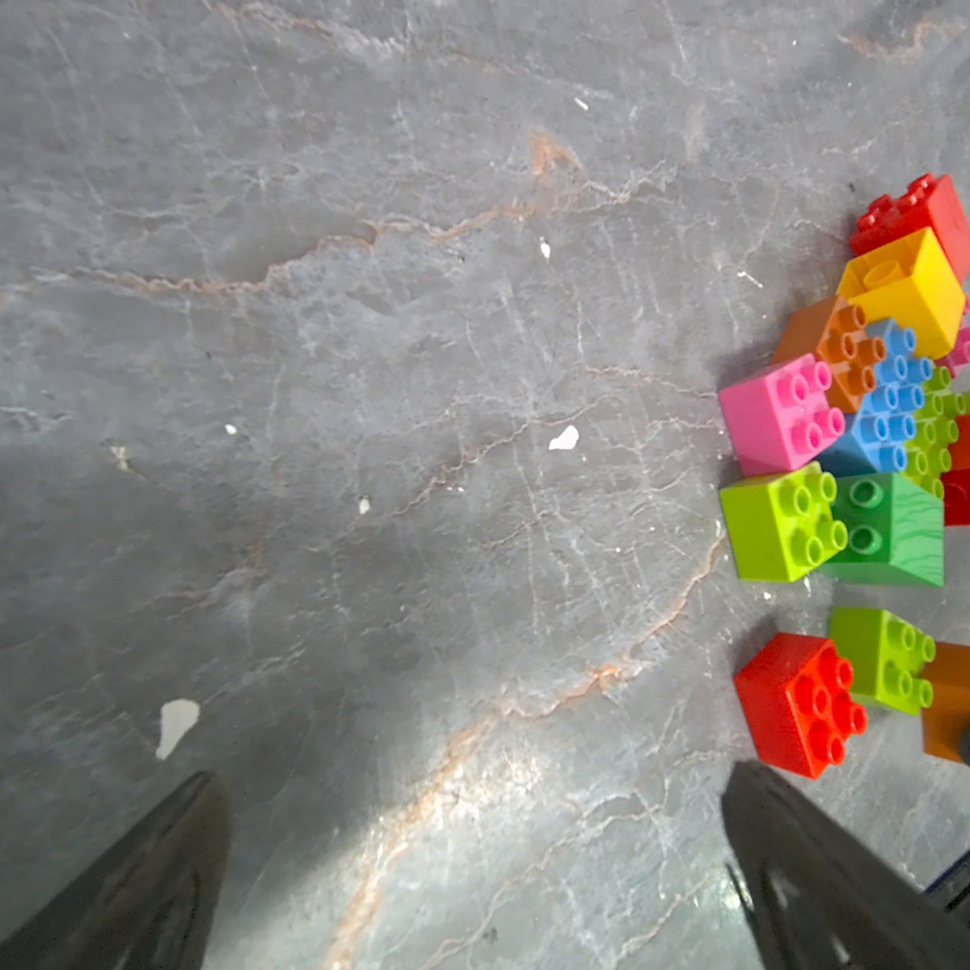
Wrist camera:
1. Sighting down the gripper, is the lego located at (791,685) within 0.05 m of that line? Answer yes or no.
No.
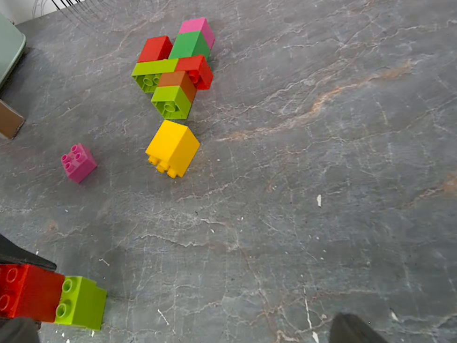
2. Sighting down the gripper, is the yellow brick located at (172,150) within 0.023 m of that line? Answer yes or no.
No.
